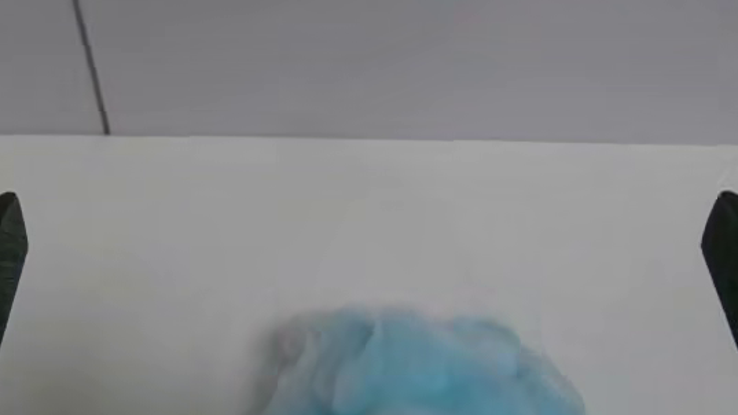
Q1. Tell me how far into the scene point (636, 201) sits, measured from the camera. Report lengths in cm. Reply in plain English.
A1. In camera coordinates, point (636, 201) has a depth of 51.1cm.

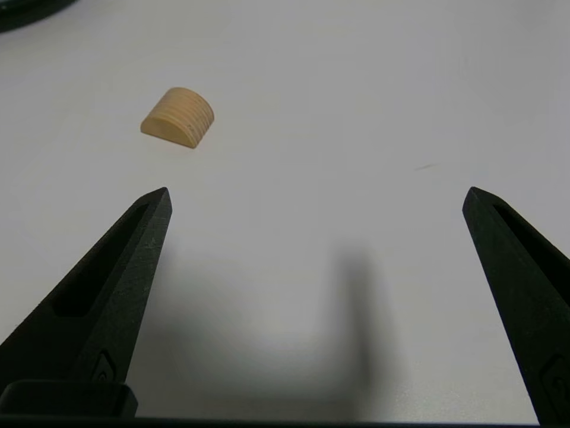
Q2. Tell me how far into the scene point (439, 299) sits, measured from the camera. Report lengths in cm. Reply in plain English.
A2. In camera coordinates, point (439, 299) has a depth of 19.0cm.

